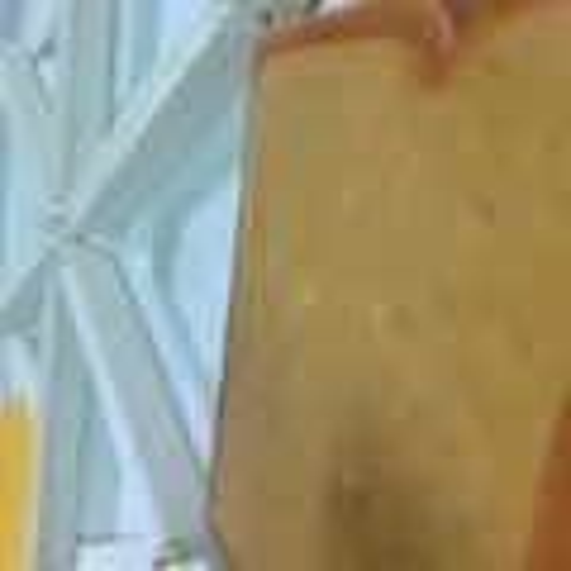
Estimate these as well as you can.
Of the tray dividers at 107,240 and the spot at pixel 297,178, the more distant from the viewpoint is the tray dividers at 107,240.
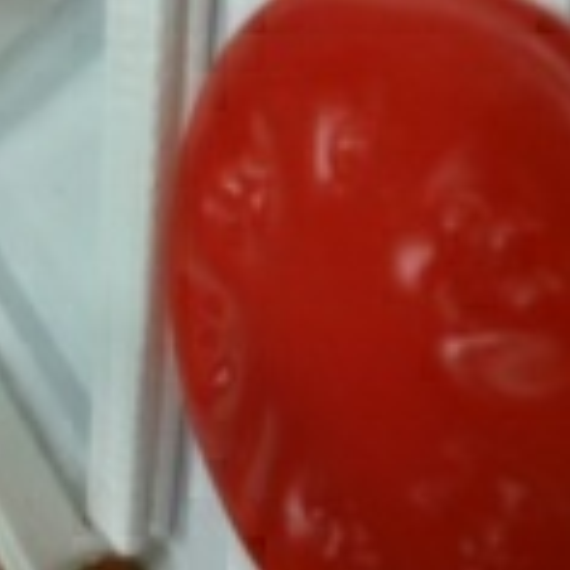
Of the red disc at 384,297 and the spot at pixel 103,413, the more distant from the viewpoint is the spot at pixel 103,413.
